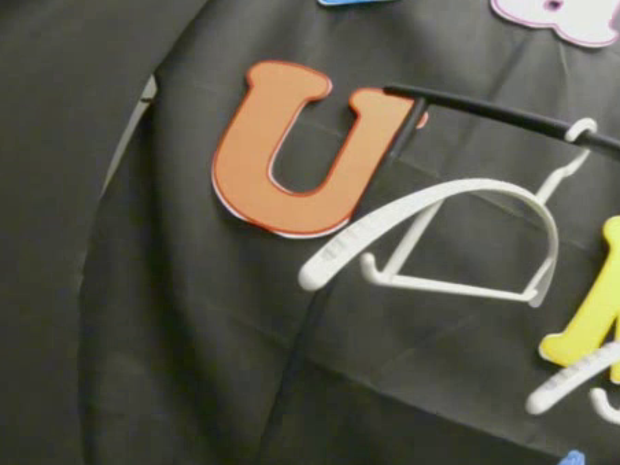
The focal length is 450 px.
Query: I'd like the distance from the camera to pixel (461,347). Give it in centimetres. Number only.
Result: 56.4
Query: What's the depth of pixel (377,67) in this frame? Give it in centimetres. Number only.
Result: 60.0
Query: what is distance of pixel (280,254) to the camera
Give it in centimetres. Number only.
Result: 62.9
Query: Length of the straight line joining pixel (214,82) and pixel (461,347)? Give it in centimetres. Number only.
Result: 58.8
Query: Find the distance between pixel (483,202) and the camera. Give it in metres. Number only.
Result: 0.553
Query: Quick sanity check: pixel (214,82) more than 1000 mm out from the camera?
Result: No
